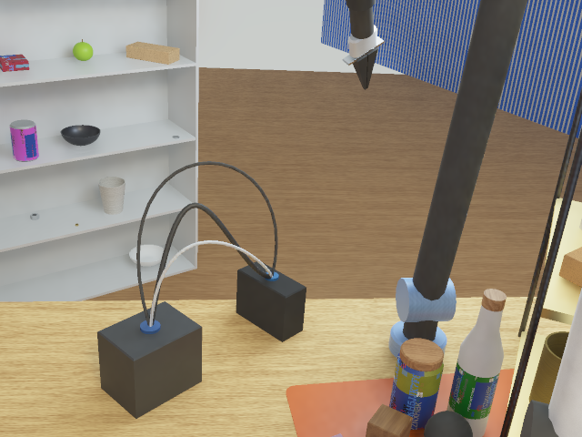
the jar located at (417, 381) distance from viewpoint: 38.6 inches.
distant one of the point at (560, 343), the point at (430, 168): The point at (430, 168).
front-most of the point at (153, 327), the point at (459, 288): The point at (153, 327).
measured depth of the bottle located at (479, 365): 37.7 inches.
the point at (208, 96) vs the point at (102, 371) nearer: The point at (102, 371).
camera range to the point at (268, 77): 197.3 inches.
